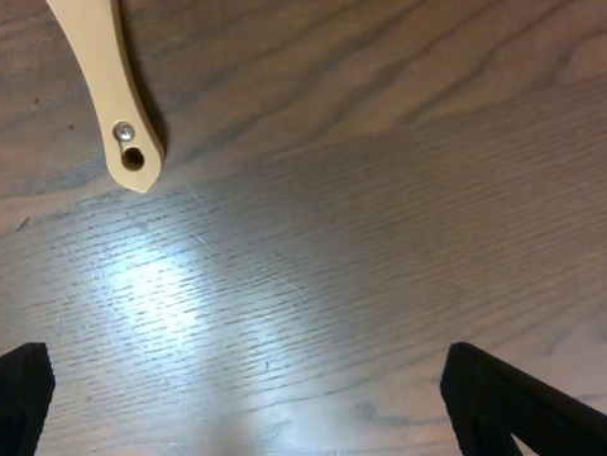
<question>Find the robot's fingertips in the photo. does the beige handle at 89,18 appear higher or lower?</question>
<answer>Higher.</answer>
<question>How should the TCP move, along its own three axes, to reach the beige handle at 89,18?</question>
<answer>Left 2.4 inches, up 3.1 inches, forward 4.3 inches.</answer>
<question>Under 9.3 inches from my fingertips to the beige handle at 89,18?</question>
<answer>Yes.</answer>
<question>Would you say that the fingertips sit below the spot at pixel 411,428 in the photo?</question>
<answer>No.</answer>
